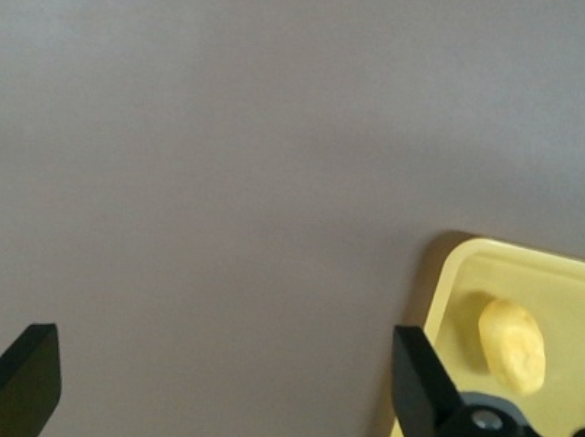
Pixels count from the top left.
<question>How big is the yellow potato near [509, 332] along its longest side? A rough figure will do.</question>
<answer>approx. 9 centimetres</answer>
<question>narrower than 3 centimetres, the yellow potato near [509, 332]? Yes or no?</question>
<answer>no</answer>
<question>Estimate the camera's range to the yellow potato near [509, 332]. A rough figure will do.</question>
<answer>approx. 54 centimetres</answer>
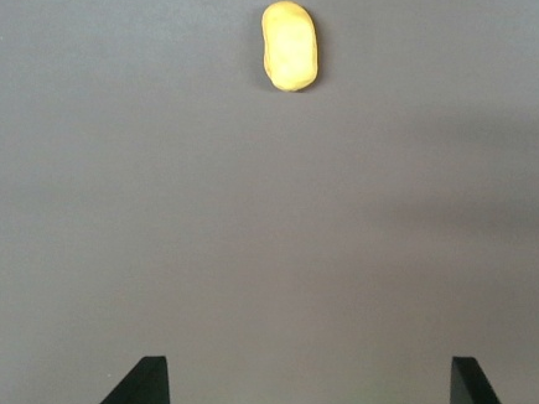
<question>Estimate the camera's range to the yellow potato near [289, 29]. A rough figure will do.</question>
<answer>approx. 49 centimetres</answer>
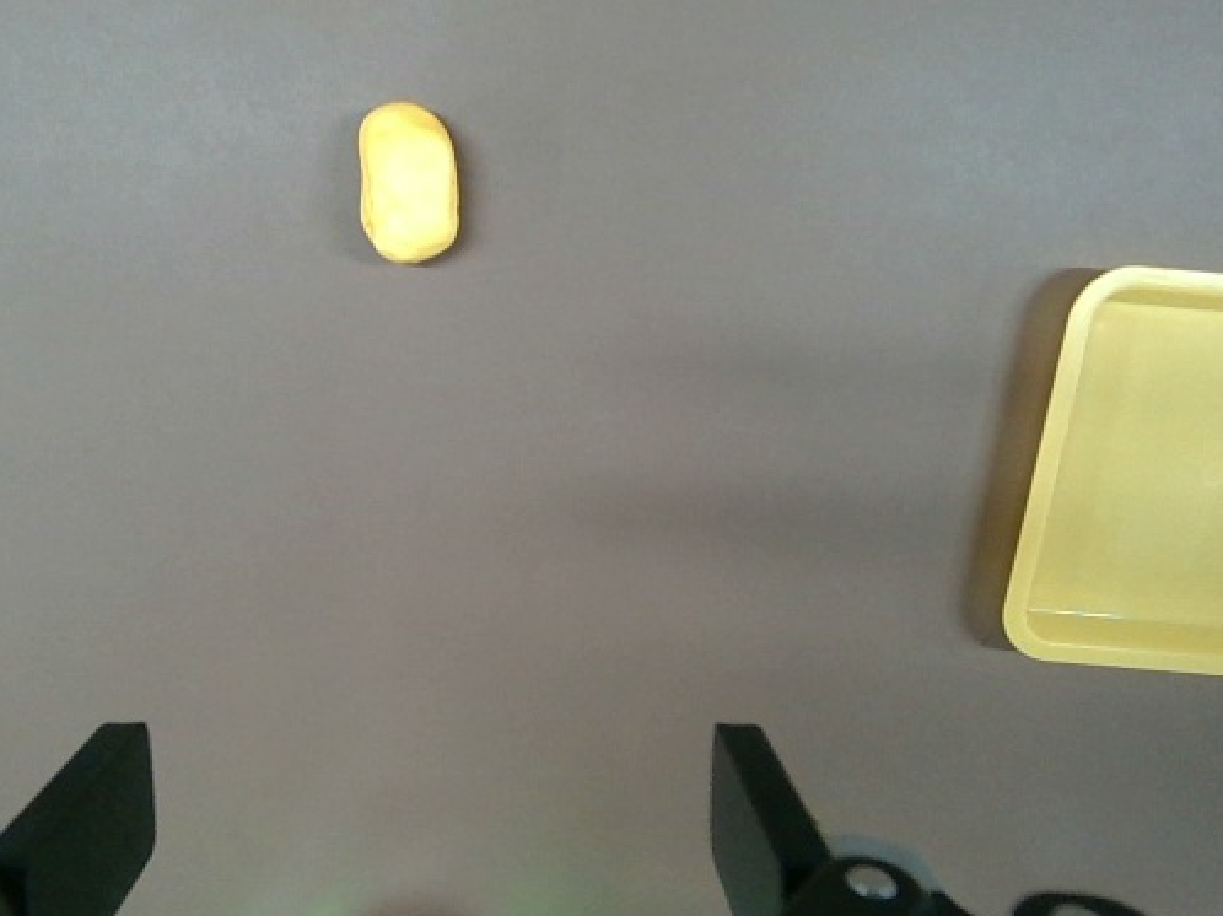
<question>Estimate the camera's range to the yellow potato near [406, 148]. A rough figure will do.</question>
<answer>approx. 54 centimetres</answer>
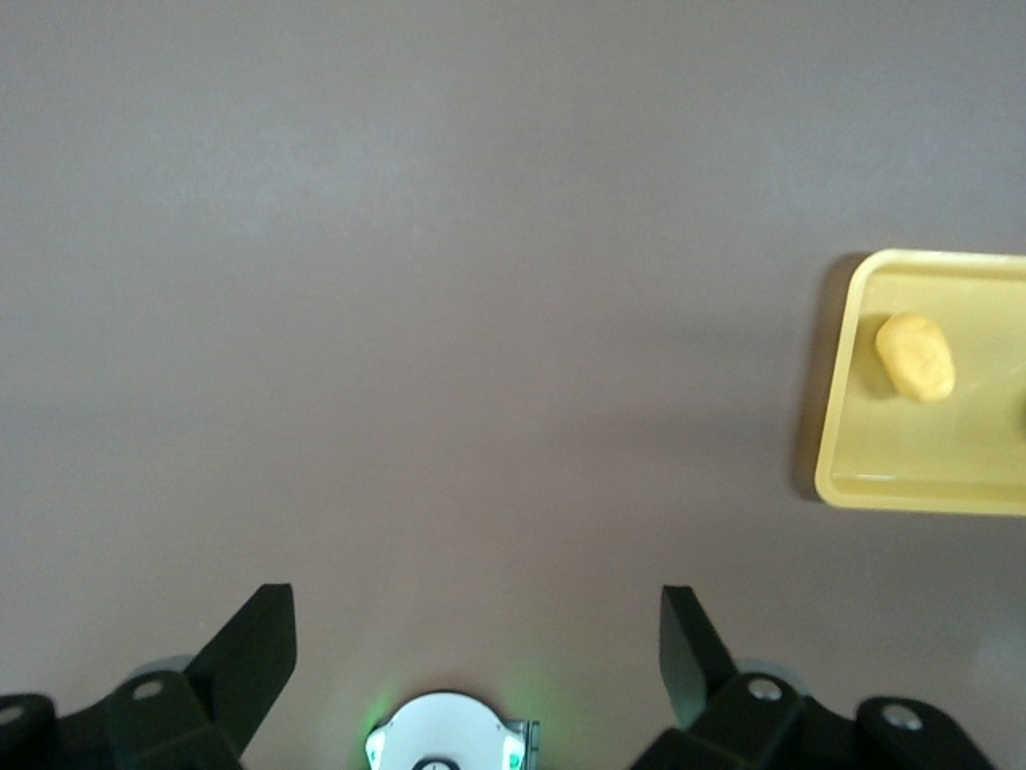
<question>Estimate the camera's range to the tray near [895, 453]. A rough figure will do.</question>
<answer>approx. 64 centimetres</answer>
